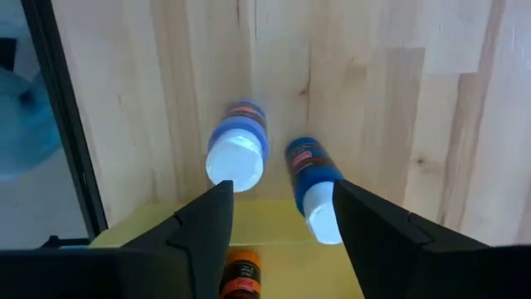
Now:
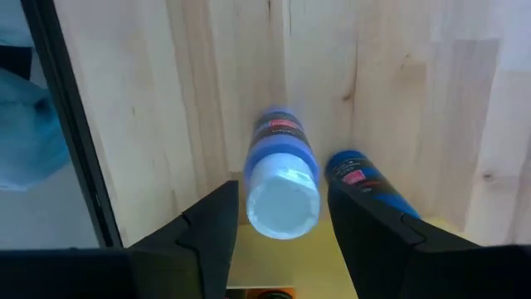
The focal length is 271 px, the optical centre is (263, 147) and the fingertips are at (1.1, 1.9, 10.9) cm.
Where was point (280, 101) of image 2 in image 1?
[247, 94]
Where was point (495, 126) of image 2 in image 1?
[424, 120]
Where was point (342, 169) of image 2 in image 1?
[296, 151]
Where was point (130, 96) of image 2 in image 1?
[117, 85]
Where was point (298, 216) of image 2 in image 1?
[245, 174]
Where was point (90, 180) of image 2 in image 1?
[78, 159]
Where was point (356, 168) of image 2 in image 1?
[306, 149]
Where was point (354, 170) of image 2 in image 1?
[304, 151]
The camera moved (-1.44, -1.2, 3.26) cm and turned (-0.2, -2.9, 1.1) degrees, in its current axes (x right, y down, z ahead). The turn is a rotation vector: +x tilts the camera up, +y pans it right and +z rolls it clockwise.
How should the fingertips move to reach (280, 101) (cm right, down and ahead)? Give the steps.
Match in image 1: (247, 94)
Lens distortion: small
Corrected for the turn = (247, 94) rotated by (0.2, 2.9, -1.1) degrees = (260, 93)
Disparity in x = 260 − 280 = -20 px
Pixels from centre = 260 − 263 = -3 px
Depth = (focal length × move right − pixels from centre × move ahead) / disparity = (271 × (-1.44) − (-3) × 3.26) / (-20) = (-390.24 − (-9.78)) / (-20) = -380.46 / (-20) = 19.0 cm
Right of the camera = (x − centre x) × depth / focal length = (280 − 263) × 19.0 / 271 = 1.2 cm
Down from the camera = (y − centre y) × depth / focal length = (101 − 147) × 19.0 / 271 = -3.2 cm
Offset = (right, down, depth) − fingertips = (1.2, -3.2, 19.0) − (1.1, 1.9, 10.9) = (0.1, -5.1, 8.1) cm
Between the fingers? no
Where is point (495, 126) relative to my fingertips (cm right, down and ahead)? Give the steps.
Match in image 1: (424, 120)
Lens distortion: small
Corrected for the turn = (424, 120) rotated by (0.2, 2.9, -1.1) degrees = (443, 115)
Disparity in x = 443 − 495 = -52 px
Pixels from centre = 443 − 263 = 180 px
Depth = (focal length × move right − pixels from centre × move ahead) / disparity = (271 × (-1.44) − 180 × 3.26) / (-52) = (-390.24 − 586.8) / (-52) = -977.04 / (-52) = 18.8 cm
Right of the camera ≈ 16.3 cm
Down from the camera ≈ -1.4 cm
Offset = (right, down, depth) − fingertips = (16.3, -1.4, 18.8) − (1.1, 1.9, 10.9) = (15.2, -3.3, 7.9) cm
Between the fingers? no
